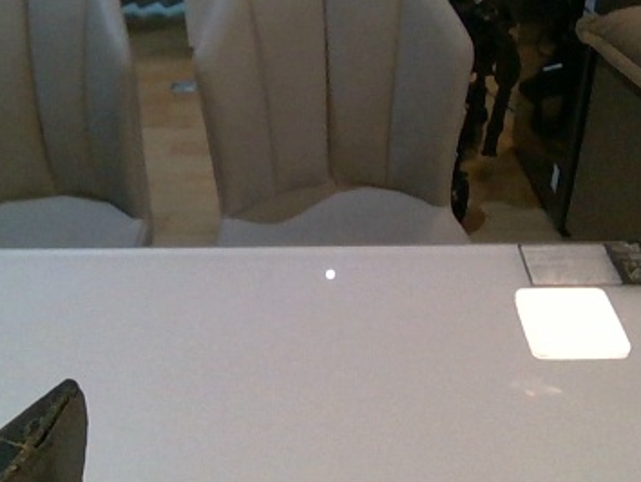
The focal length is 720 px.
Prompt: checking depth order, the spot at pixel (310, 437) or the spot at pixel (607, 347) nearer the camera? Answer in a sentence.
Response: I'd say the spot at pixel (310, 437).

Prompt: I'd like to know which is nearer the camera: the spot at pixel (346, 394) or the spot at pixel (444, 44). Answer in a sentence.
Response: The spot at pixel (346, 394) is closer to the camera.

Prompt: Is the spot at pixel (464, 359) in front of the spot at pixel (419, 11), as seen from the camera? (yes/no)
Response: yes

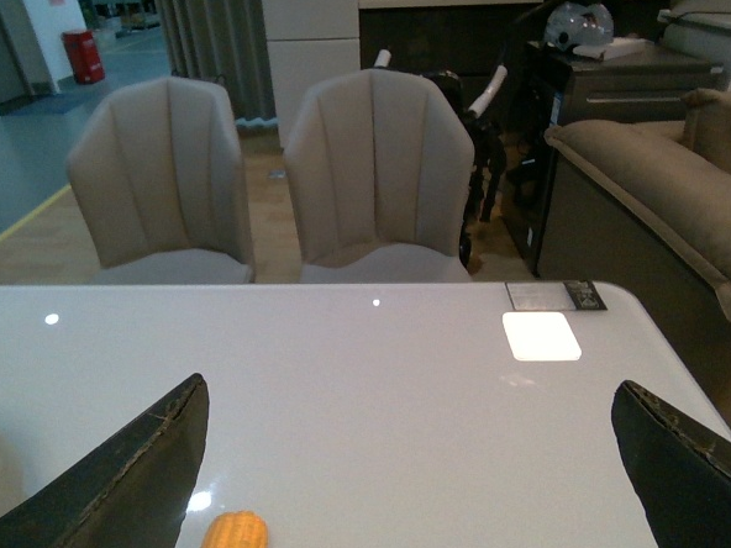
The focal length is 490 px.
Prompt: checking depth order, the spot at pixel (331, 365) or the spot at pixel (151, 421) nearer the camera? Answer in a sentence.
Response: I'd say the spot at pixel (151, 421).

Prompt: I'd like to know which is nearer the camera: the spot at pixel (280, 507) or the spot at pixel (196, 357). Answer in a sentence.
Response: The spot at pixel (280, 507) is closer to the camera.

Prompt: Is the spot at pixel (632, 351) in front of the spot at pixel (722, 470), as seen from the camera? (yes/no)
Response: no

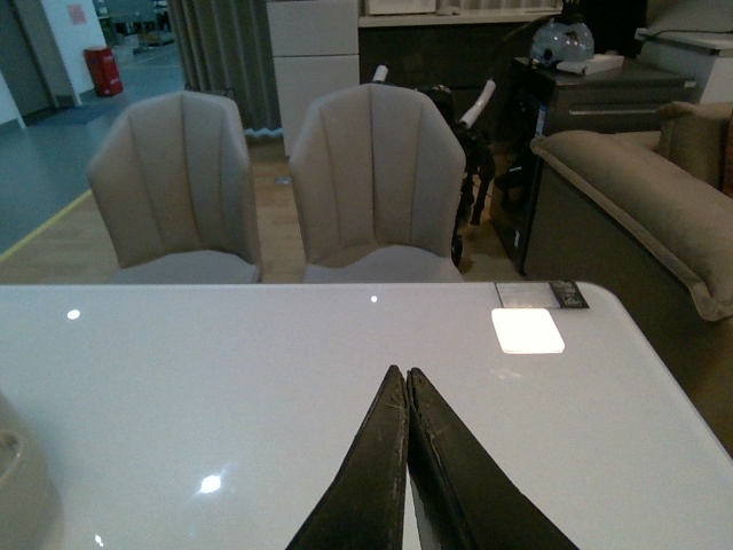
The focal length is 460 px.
Prompt: checking depth order, the spot at pixel (704, 477) or the spot at pixel (184, 115) nearer the camera? Answer in a sentence.
Response: I'd say the spot at pixel (704, 477).

Prompt: I'd like to know which is nearer the camera: the spot at pixel (419, 484) or the spot at pixel (229, 148). Answer in a sentence.
Response: The spot at pixel (419, 484) is closer to the camera.

Prompt: Is the spot at pixel (417, 217) in front of the spot at pixel (456, 419), as seen from the camera? (yes/no)
Response: no

